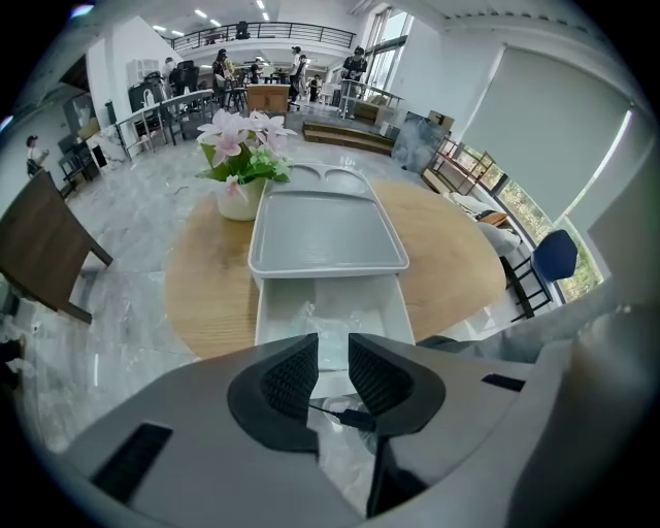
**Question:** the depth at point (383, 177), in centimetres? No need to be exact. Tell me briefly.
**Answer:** 172 centimetres, roughly.

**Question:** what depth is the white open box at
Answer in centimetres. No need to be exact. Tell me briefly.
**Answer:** I'd estimate 25 centimetres.

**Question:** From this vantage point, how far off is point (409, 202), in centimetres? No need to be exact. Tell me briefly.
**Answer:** I'd estimate 48 centimetres.

